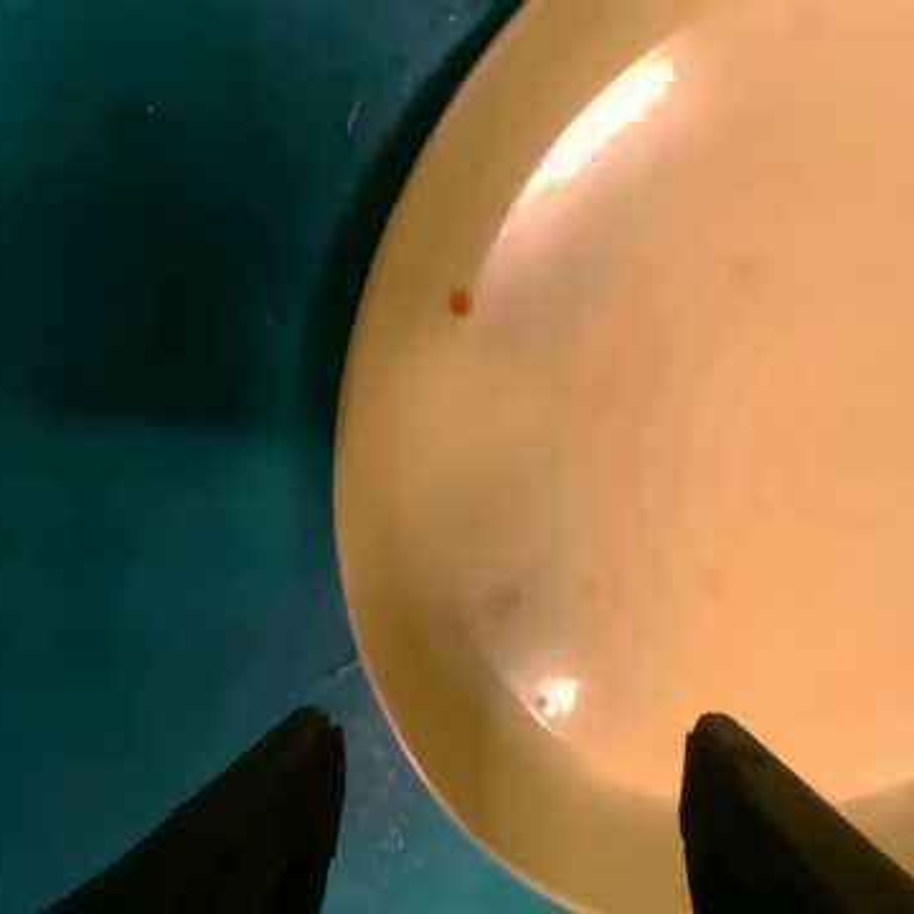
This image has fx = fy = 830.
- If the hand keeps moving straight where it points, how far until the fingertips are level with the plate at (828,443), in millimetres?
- 58 millimetres
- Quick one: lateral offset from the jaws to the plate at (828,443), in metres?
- right: 0.055 metres
